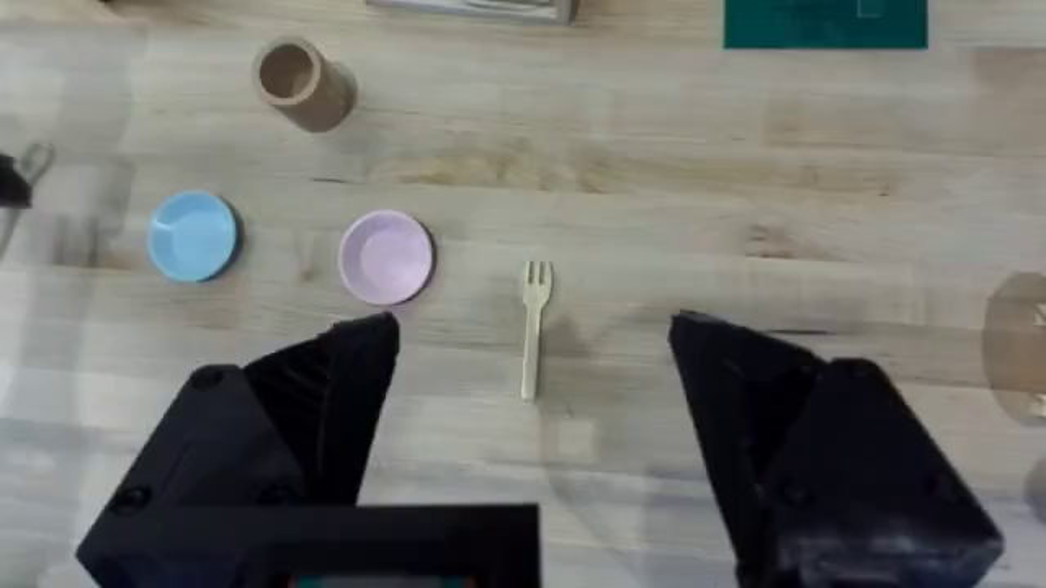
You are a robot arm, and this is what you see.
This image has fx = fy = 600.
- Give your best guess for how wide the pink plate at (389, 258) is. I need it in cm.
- approximately 8.0 cm
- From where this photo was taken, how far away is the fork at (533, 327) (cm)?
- approximately 48.8 cm
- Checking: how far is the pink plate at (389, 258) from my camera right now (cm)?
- approximately 50.1 cm
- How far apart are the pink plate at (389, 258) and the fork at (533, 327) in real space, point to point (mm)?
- approximately 134 mm
